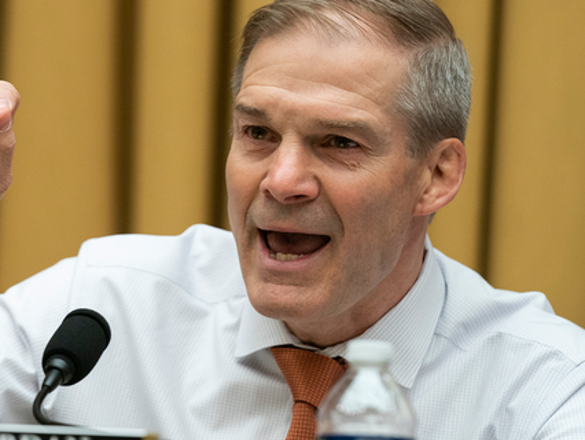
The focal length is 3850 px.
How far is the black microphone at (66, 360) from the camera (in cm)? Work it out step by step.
Opposite edges: (93, 310), (39, 423)
Real span parallel to the image plane ≈ 8.0 cm
Apparent span = √((93 - 39)² + (423 - 310)²) = 125 px
Depth = focal length · real span / apparent span = 3850 · 8.0 / 125 = 246.4 cm
